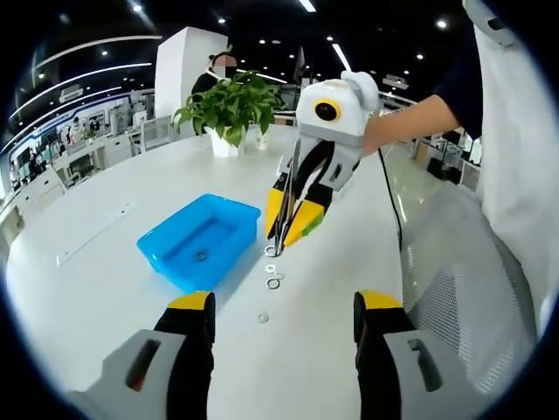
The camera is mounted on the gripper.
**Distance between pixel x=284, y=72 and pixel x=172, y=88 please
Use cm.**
342.1 cm

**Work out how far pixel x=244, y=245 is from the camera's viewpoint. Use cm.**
27.3 cm

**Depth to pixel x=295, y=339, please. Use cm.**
16.8 cm

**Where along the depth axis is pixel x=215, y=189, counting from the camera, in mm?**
449 mm

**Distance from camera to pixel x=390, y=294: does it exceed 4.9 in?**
yes

